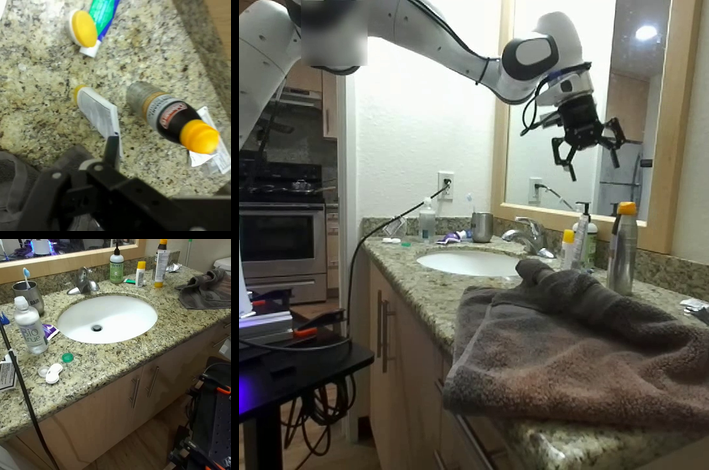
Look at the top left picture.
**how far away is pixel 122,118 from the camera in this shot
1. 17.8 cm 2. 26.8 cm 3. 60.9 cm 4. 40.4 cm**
4.

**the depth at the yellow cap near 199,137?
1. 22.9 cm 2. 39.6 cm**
1.

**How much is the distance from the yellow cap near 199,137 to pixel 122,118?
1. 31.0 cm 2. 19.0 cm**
2.

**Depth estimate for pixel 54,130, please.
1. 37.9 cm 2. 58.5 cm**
1.

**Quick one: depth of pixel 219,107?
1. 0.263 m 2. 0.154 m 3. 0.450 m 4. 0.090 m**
3.

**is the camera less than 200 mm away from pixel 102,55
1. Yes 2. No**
2.

